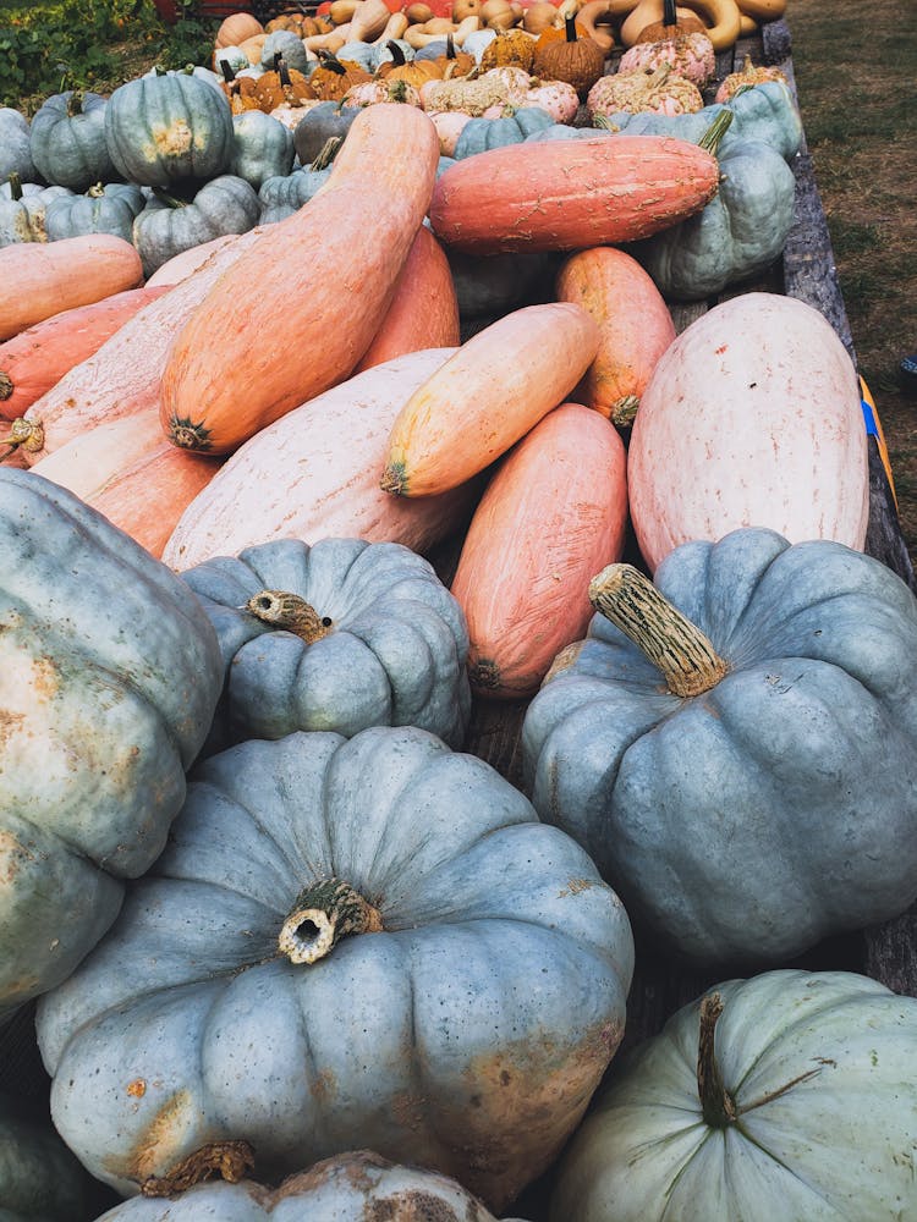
How wide is the orange squash located at column 303, row 289, so I know how far to open the claw? A rough figure will do.
15 centimeters

Does the width of the blue-gray pumpkin located at column 345, row 972 exceed 80 centimeters? (Y/N)
N

Tell me if the pumpkin stem located at column 658, row 629 would slide into a 1.6 centimeters opening without touching the sides. (Y/N)
N

